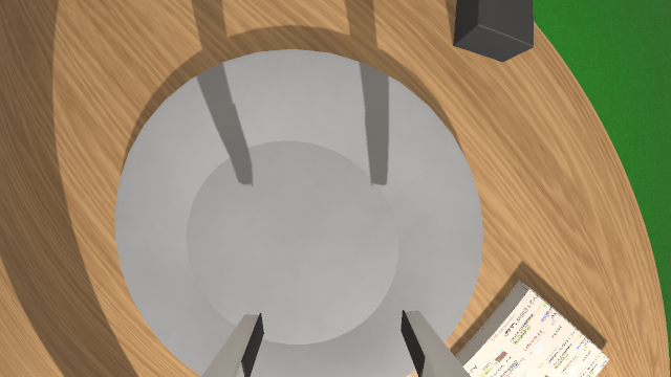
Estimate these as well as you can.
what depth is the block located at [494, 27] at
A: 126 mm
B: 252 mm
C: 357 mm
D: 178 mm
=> A
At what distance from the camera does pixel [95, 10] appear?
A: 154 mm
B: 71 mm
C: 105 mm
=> A
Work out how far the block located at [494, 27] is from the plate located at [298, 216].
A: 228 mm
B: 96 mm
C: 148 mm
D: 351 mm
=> C
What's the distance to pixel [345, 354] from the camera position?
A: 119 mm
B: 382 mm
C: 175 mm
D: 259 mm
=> C
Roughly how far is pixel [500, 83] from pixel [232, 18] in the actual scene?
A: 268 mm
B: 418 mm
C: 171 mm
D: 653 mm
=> C
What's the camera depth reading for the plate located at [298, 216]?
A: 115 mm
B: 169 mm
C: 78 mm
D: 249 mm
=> B
